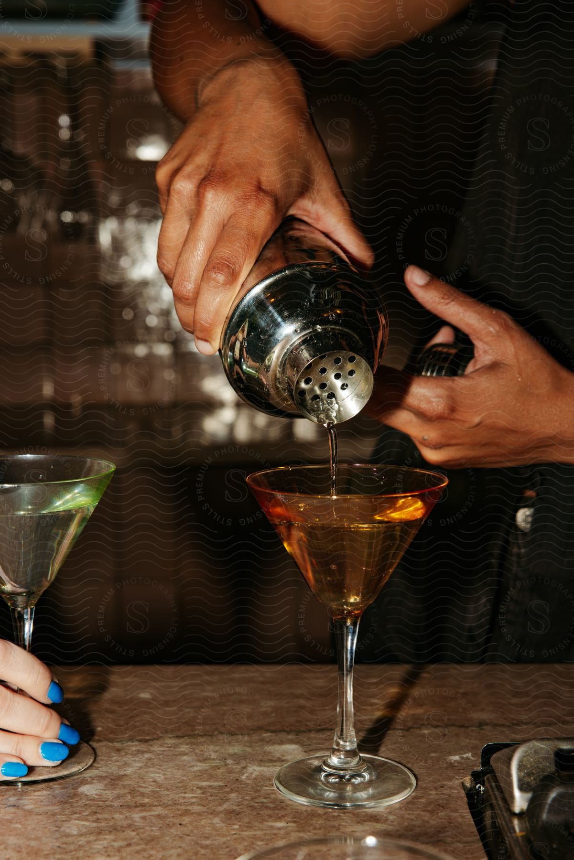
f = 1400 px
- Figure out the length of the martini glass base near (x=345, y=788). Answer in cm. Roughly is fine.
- 7 cm
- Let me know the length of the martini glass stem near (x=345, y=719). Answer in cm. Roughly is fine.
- 8 cm
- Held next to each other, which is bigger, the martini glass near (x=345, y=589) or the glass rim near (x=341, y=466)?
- the martini glass
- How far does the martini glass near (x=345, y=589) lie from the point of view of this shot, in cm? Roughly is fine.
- 74 cm
